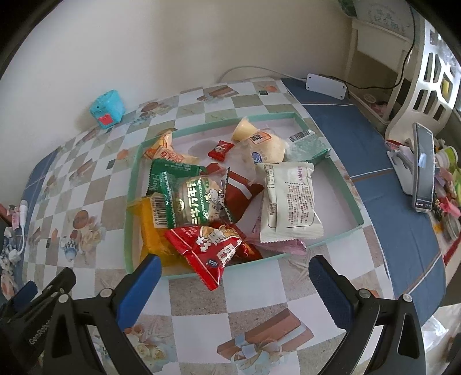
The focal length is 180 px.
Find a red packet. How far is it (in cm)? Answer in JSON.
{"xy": [207, 247], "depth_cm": 16.1}
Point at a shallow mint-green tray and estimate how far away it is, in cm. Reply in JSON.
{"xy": [322, 161], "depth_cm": 23.9}
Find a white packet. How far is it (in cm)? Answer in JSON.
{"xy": [288, 216], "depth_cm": 15.8}
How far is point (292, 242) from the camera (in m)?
0.167
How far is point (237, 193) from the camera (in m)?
0.209
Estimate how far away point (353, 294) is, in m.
0.060
